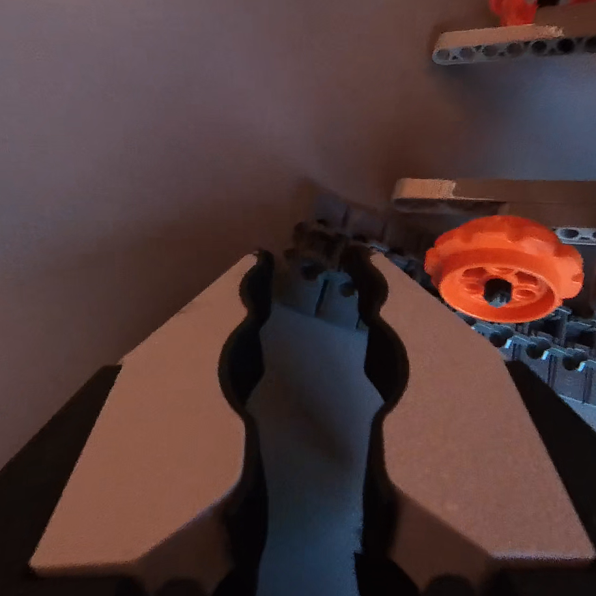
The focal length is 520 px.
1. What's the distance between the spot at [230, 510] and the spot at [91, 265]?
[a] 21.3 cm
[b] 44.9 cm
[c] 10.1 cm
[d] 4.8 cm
c
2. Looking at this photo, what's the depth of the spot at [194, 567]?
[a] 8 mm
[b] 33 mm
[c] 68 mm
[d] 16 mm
c
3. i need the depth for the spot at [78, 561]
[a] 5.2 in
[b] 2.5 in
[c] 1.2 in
b
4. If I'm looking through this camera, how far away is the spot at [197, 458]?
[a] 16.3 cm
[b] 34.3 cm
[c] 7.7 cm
c
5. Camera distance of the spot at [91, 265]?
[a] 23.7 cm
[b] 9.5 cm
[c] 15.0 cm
c
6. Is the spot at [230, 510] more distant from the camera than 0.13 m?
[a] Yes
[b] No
b
